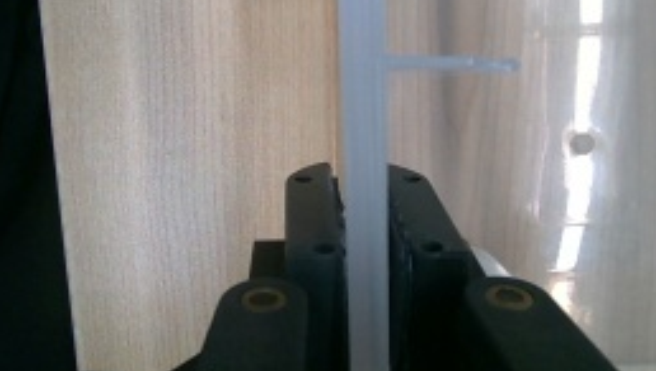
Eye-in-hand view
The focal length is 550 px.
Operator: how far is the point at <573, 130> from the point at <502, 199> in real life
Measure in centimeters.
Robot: Roughly 2.9 cm.
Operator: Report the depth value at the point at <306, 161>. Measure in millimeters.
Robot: Roughly 164 mm.
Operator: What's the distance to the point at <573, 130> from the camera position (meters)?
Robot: Roughly 0.164 m.
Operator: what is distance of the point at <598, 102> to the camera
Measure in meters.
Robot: Roughly 0.163 m.
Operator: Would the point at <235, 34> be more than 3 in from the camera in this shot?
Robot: Yep.
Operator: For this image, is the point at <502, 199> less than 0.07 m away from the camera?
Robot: Nope.
